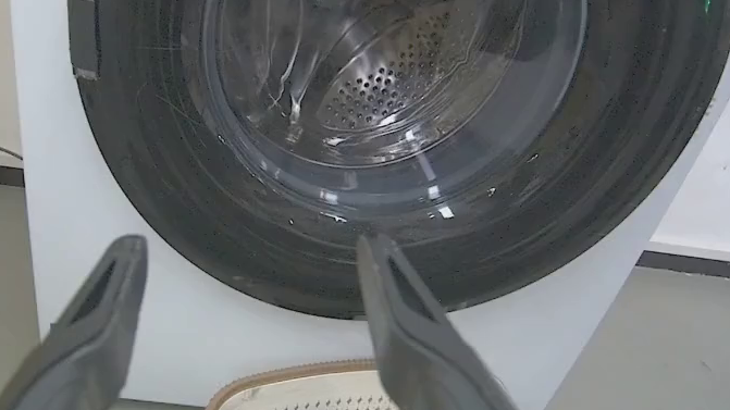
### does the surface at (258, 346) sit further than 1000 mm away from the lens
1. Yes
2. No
2

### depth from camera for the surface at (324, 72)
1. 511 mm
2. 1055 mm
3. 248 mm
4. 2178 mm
1

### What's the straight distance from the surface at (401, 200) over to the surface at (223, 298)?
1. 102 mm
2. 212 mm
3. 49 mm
2

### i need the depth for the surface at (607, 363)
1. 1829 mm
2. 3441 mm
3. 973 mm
3

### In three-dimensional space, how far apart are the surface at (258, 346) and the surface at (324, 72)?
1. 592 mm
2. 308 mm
2

